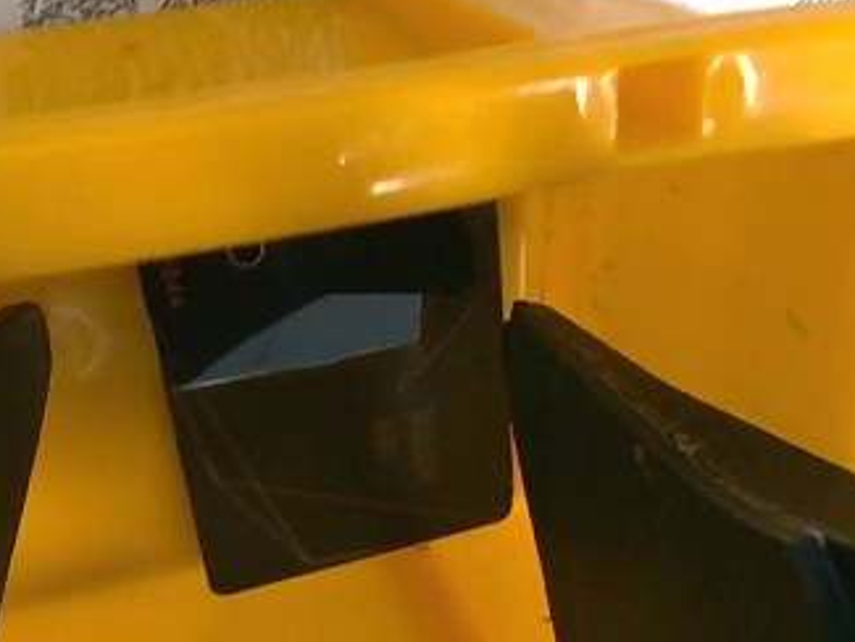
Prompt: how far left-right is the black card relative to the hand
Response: Right 0.3 inches

